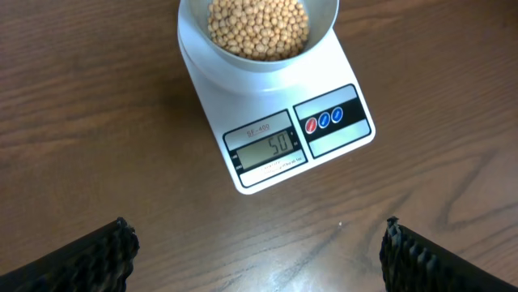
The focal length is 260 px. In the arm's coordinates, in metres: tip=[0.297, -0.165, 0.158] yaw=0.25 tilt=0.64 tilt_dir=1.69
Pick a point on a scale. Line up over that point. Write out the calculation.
Scale: pixel (288, 116)
Spot straight below the gripper: (243, 209)
Gap right in the picture ≈ 0.040 m
Gap up in the picture ≈ 0.090 m
Picture right, in the arm's axes = (cos(yaw), sin(yaw)) = (cos(0.25), sin(0.25)) = (0.969, 0.247)
Picture up, in the arm's axes = (-sin(yaw), cos(yaw)) = (-0.247, 0.969)
Move = gap right × picture right + gap up × picture up = 0.040 × (0.969, 0.247) + 0.090 × (-0.247, 0.969) = (0.017, 0.097) m
New position = tip + move = (0.297, -0.165) + (0.017, 0.097) = (0.314, -0.068) m
Distance to move = √(0.017² + 0.097²) = 0.098 m
Lined up to begin with (within 0.02 m)? 0.098 ≥ 0.02, so no
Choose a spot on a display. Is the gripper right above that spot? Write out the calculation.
Display: pixel (272, 146)
Spot straight below the gripper: (243, 209)
Gap right in the picture ≈ 0.026 m
Gap up in the picture ≈ 0.061 m
Picture right, in the arm's axes = (cos(yaw), sin(yaw)) = (cos(0.25), sin(0.25)) = (0.969, 0.247)
Picture up, in the arm's axes = (-sin(yaw), cos(yaw)) = (-0.247, 0.969)
Move = gap right × picture right + gap up × picture up = 0.026 × (0.969, 0.247) + 0.061 × (-0.247, 0.969) = (0.010, 0.066) m
New position = tip + move = (0.297, -0.165) + (0.010, 0.066) = (0.307, -0.099) m
Distance to move = √(0.010² + 0.066²) = 0.067 m
Lined up (within 0.02 m)? 0.067 ≥ 0.02, so no
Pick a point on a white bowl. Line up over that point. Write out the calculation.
White bowl: pixel (320, 23)
Spot straight below the gripper: (243, 209)
Gap right in the picture ≈ 0.060 m
Gap up in the picture ≈ 0.160 m
Picture right, in the arm's axes = (cos(yaw), sin(yaw)) = (cos(0.25), sin(0.25)) = (0.969, 0.247)
Picture up, in the arm's axes = (-sin(yaw), cos(yaw)) = (-0.247, 0.969)
Move = gap right × picture right + gap up × picture up = 0.060 × (0.969, 0.247) + 0.160 × (-0.247, 0.969) = (0.019, 0.170) m
New position = tip + move = (0.297, -0.165) + (0.019, 0.170) = (0.316, 0.005) m
Distance to move = √(0.019² + 0.170²) = 0.171 m
Lined up to begin with (within 0.02 m)? 0.171 ≥ 0.02, so no
